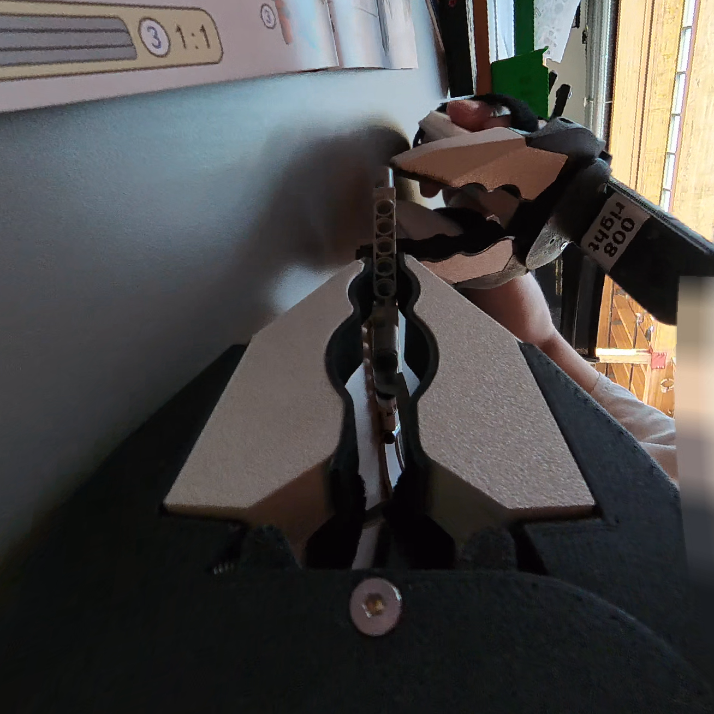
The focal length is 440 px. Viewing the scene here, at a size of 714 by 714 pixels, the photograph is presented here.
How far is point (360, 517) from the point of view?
20.5 cm

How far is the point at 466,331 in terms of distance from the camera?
0.097 meters

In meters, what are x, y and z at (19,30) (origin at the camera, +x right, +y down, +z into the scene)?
(-0.047, -0.046, 0.060)

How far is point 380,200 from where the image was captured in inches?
5.69

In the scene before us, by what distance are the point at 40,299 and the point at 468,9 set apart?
1.495ft

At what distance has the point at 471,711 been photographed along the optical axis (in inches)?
1.84

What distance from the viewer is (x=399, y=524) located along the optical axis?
0.239 meters

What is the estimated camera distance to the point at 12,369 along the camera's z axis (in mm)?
69

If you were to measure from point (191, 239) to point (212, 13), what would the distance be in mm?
47

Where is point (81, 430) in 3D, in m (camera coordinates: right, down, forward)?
(-0.045, 0.011, 0.080)

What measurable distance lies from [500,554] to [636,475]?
0.087 feet

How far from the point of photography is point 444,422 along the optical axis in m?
0.078

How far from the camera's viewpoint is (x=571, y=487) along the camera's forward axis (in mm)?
68

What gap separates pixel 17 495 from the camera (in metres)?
0.072

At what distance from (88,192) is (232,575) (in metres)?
0.065

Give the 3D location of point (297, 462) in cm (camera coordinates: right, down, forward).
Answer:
(-0.9, 1.6, 7.4)
